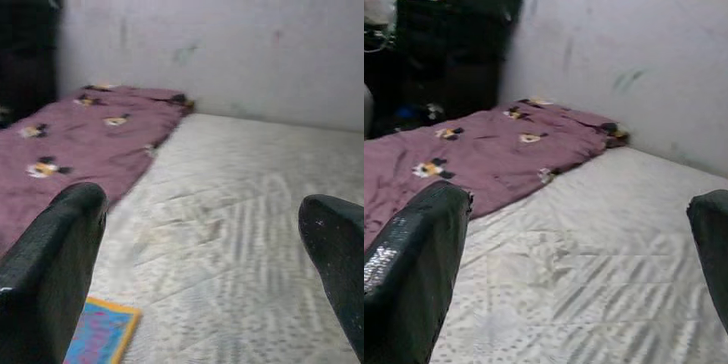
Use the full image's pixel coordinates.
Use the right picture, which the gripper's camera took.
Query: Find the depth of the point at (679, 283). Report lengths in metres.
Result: ~0.719 m
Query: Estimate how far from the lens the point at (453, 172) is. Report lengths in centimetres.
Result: ~102.3 cm
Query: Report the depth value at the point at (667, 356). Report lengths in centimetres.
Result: ~55.0 cm
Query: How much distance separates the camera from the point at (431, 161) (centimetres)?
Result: ~108.3 cm
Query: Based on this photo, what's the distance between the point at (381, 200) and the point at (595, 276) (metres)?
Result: ~0.538 m
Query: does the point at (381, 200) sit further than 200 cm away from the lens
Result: no
